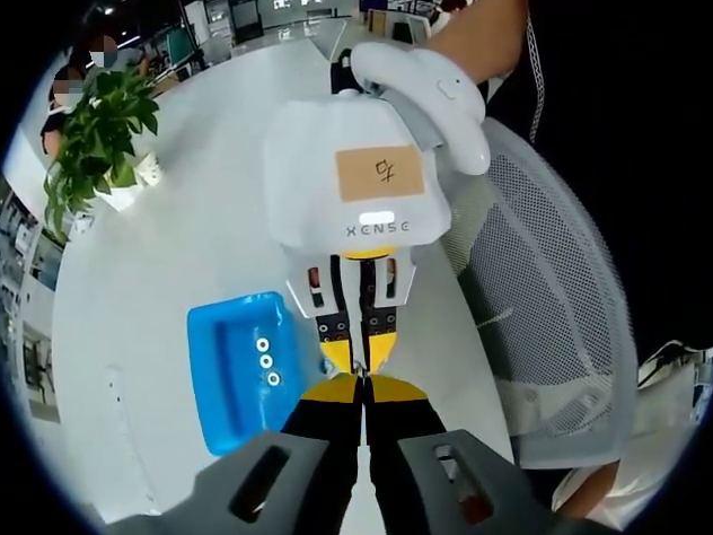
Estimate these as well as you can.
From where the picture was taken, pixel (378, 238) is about 0.070 meters away.
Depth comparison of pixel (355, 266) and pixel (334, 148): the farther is pixel (355, 266).
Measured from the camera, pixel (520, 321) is 0.237 meters away.
